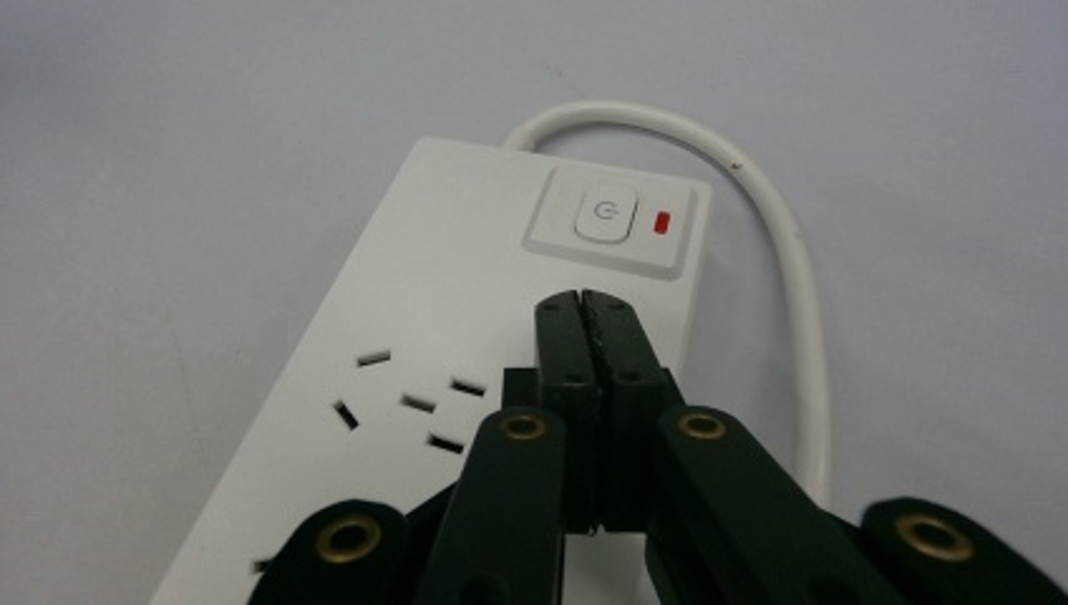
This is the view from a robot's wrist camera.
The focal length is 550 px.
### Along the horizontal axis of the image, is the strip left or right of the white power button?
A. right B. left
B

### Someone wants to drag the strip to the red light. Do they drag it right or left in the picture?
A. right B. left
A

